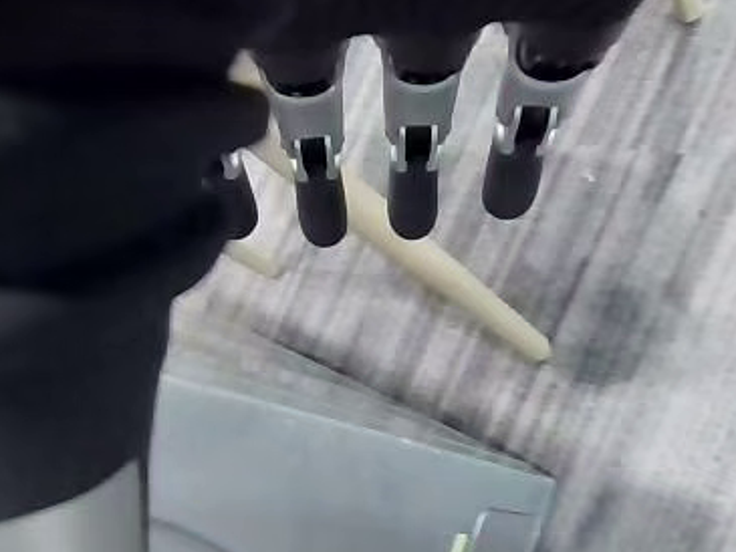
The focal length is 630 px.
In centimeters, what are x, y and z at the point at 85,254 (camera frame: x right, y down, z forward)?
(-2.5, -0.2, 5.4)

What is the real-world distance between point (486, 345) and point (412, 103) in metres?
0.573

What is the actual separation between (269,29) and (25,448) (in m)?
0.046

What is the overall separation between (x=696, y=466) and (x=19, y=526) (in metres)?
0.628

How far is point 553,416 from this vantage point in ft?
2.130

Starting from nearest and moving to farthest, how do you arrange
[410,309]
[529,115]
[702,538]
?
[529,115] < [702,538] < [410,309]

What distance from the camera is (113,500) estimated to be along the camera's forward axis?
0.068 meters

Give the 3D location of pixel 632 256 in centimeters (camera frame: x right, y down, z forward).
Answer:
(26.7, -1.7, 66.9)

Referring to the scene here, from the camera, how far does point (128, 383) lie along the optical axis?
6.4 cm

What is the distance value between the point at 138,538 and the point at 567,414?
0.622m

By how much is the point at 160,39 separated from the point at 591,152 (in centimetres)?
73.4

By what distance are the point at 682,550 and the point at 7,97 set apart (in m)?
0.646

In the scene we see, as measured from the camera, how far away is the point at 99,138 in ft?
0.165

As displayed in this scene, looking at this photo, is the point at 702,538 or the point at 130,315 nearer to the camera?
the point at 130,315

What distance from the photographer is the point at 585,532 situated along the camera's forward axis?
59.6 cm

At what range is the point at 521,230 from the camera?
73.9 cm

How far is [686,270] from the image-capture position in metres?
0.640

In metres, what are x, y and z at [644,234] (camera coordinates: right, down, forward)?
(0.279, -0.040, 0.671)

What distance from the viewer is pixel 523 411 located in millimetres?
665

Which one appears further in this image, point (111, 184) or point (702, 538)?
point (702, 538)

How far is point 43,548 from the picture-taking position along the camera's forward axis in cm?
6.4

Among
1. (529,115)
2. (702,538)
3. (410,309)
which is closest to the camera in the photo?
(529,115)

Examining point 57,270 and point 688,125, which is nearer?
point 57,270
